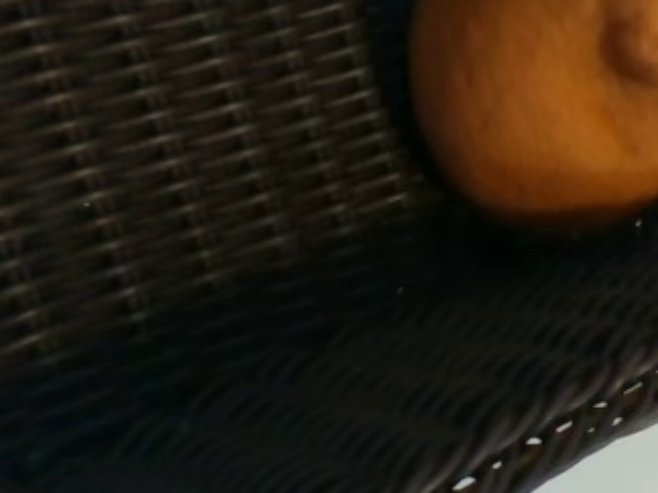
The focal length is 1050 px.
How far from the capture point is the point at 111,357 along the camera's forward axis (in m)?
0.22

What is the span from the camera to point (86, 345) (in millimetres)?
218

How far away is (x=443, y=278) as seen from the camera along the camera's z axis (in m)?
0.26

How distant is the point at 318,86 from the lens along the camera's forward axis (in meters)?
0.25

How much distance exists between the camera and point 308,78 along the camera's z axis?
248mm

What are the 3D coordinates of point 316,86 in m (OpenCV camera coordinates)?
(-0.003, -0.037, 0.249)

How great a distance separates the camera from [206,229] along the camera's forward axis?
23.5cm

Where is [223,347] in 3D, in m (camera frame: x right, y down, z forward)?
(-0.023, 0.022, 0.232)

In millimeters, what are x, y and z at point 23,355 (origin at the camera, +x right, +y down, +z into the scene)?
(-60, 22, 214)

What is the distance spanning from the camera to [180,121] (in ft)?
0.77

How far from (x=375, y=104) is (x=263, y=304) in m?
0.06

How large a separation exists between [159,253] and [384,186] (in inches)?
2.30

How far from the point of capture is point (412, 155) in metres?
0.26

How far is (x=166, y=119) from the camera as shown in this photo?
0.23 metres
